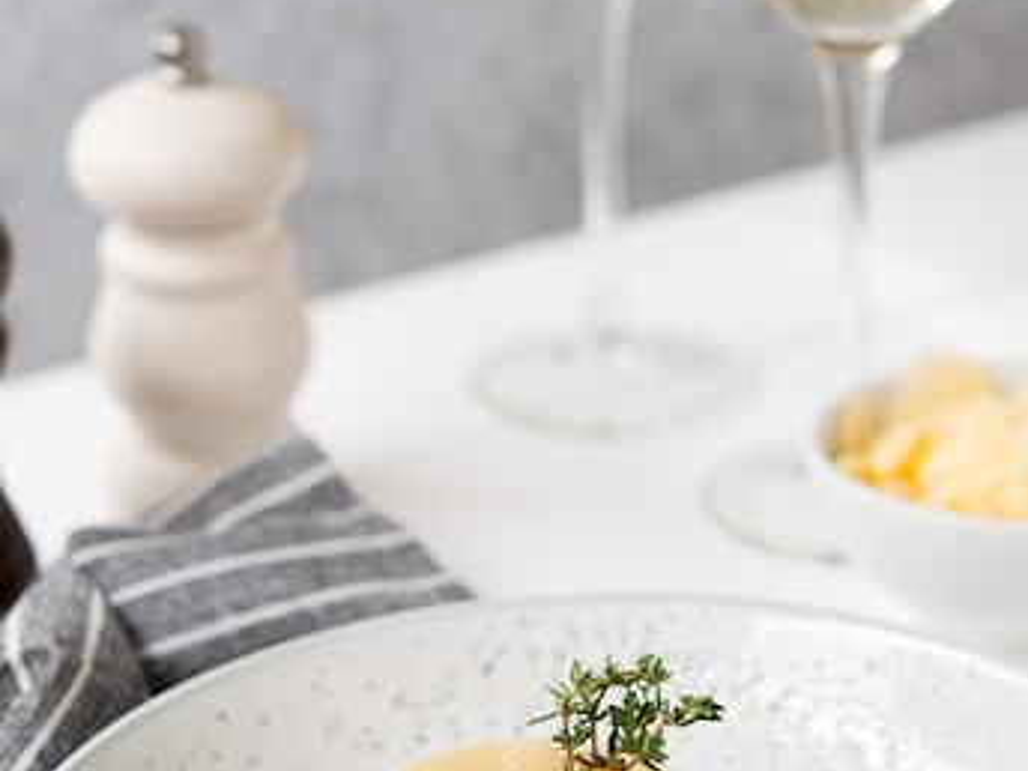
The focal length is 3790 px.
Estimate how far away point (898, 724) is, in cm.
85.4
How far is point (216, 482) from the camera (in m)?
1.024
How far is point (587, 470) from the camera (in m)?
1.087
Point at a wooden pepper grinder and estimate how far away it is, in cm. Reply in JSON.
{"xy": [189, 267], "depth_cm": 102.1}
